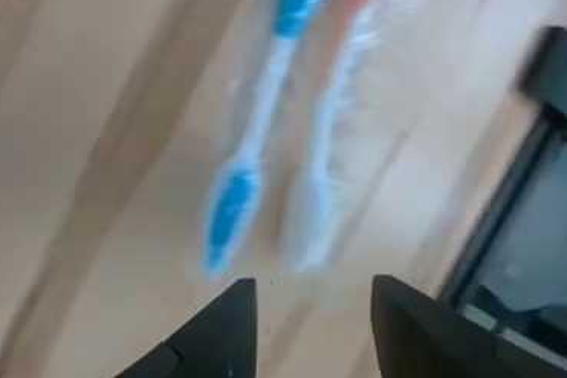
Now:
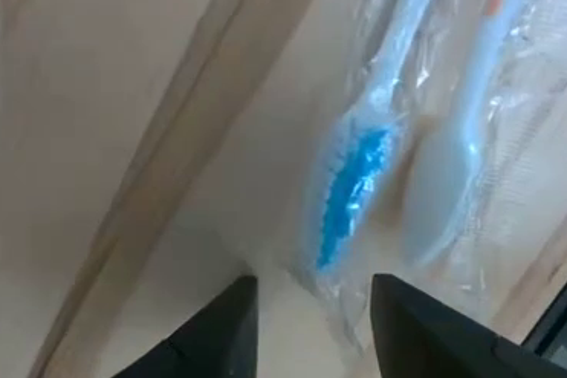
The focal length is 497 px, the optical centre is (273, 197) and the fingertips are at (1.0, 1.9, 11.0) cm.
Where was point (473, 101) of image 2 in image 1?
[320, 153]
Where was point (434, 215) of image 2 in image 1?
[303, 235]
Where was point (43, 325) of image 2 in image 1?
[3, 322]
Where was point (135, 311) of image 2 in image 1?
[82, 308]
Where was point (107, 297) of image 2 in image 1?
[57, 299]
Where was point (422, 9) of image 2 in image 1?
[273, 91]
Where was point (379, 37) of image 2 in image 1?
[246, 110]
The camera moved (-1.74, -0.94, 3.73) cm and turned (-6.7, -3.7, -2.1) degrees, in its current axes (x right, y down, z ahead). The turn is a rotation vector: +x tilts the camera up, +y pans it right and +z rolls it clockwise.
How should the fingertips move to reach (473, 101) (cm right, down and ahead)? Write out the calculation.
Same point in image 1: (320, 153)
Lens distortion: small
With the camera's turn undone = (320, 153) rotated by (6.7, 3.7, 2.1) degrees = (356, 95)
Parallax in x = 356 - 473 = -117 px
Pixels from centre = 356 - 273 = 83 px
Depth = (focal length × move right - pixels from centre × move ahead) / parallax = (497 × (-1.74) - 83 × 3.73) / (-117) = (-864.78 - 309.59) / (-117) = -1174.37 / (-117) = 10.0 cm
Right of the camera = (x - centre x) × depth / focal length = (473 - 273) × 10.0 / 497 = 4.0 cm
Down from the camera = (y - centre y) × depth / focal length = (101 - 197) × 10.0 / 497 = -1.9 cm
Offset = (right, down, depth) - fingertips = (4.0, -1.9, 10.0) - (1.0, 1.9, 11.0) = (3.0, -3.8, -1.0) cm
Would the fingertips close on that exact spot? no
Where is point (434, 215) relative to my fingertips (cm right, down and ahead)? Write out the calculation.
Same point in image 1: (303, 235)
Lens distortion: small
With the camera's turn undone = (303, 235) rotated by (6.7, 3.7, 2.1) degrees = (335, 179)
Parallax in x = 335 - 434 = -99 px
Pixels from centre = 335 - 273 = 62 px
Depth = (focal length × move right - pixels from centre × move ahead) / parallax = (497 × (-1.74) - 62 × 3.73) / (-99) = (-864.78 - 231.26) / (-99) = -1096.04 / (-99) = 11.1 cm
Right of the camera = (x - centre x) × depth / focal length = (434 - 273) × 11.1 / 497 = 3.6 cm
Down from the camera = (y - centre y) × depth / focal length = (215 - 197) × 11.1 / 497 = 0.4 cm
Offset = (right, down, depth) - fingertips = (3.6, 0.4, 11.1) - (1.0, 1.9, 11.0) = (2.6, -1.5, 0.1) cm
Would the fingertips close on that exact spot? maybe
